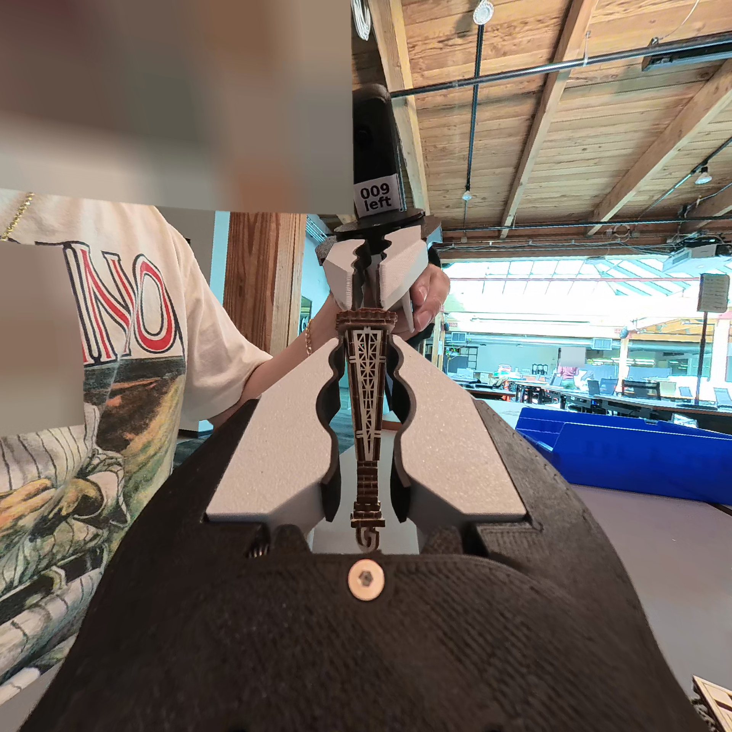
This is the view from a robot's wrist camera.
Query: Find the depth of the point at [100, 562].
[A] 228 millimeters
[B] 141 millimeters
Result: [A]
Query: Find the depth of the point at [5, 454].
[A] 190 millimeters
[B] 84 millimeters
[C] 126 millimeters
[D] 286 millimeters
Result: [A]
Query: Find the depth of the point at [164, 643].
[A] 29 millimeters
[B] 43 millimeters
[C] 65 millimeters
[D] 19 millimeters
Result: [B]
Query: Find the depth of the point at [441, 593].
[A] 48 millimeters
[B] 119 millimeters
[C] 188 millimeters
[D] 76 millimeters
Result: [A]
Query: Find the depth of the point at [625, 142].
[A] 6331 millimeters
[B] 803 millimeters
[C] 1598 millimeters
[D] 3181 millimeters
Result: [D]
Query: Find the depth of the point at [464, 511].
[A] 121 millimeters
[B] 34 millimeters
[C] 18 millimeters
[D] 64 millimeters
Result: [D]
